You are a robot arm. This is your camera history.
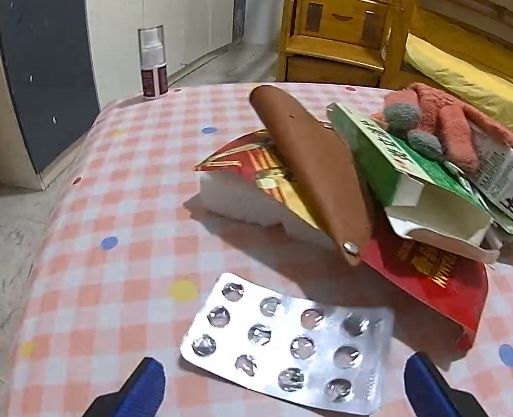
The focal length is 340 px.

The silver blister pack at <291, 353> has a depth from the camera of 14.6 centimeters.
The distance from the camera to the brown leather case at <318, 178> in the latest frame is 18.1 centimeters.
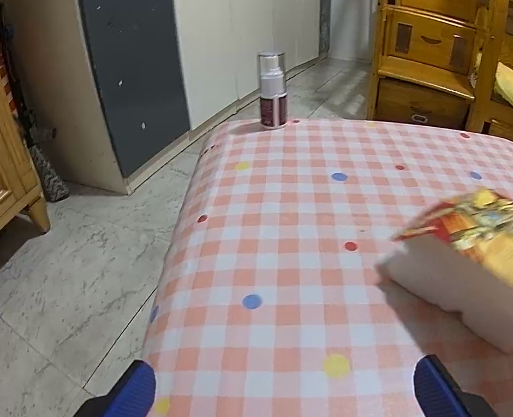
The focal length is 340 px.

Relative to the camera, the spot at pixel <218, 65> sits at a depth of 135.8 centimeters.
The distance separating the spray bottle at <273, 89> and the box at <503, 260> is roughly 31.7 centimeters.
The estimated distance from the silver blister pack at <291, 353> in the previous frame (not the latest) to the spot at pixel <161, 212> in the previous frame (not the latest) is 13.0 centimeters.
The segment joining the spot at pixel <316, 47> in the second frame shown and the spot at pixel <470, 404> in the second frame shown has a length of 258.8 centimeters.
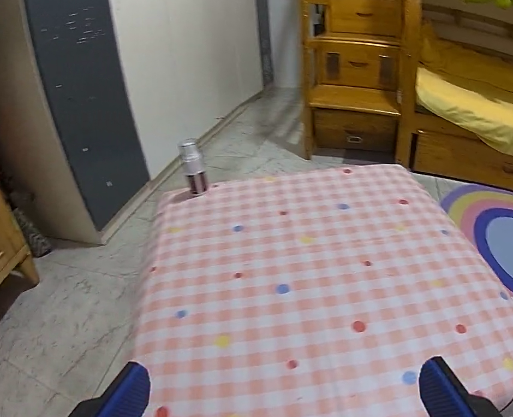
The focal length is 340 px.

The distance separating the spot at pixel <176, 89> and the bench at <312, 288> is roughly 144.6 centimeters.
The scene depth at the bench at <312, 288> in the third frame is 37.4 centimeters.
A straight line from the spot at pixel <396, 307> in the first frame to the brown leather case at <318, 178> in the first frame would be 8.3 centimeters long.
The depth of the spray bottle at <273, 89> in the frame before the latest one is 38.5 centimeters.
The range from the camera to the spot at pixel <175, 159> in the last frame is 165.5 centimeters.
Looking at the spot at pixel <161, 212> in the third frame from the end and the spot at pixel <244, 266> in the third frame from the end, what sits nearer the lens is the spot at pixel <244, 266> in the third frame from the end.
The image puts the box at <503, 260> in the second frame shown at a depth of 13.5 centimeters.
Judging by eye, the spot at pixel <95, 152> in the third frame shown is 112.7 centimeters from the camera.
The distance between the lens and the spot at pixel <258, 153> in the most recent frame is 172.5 centimeters.
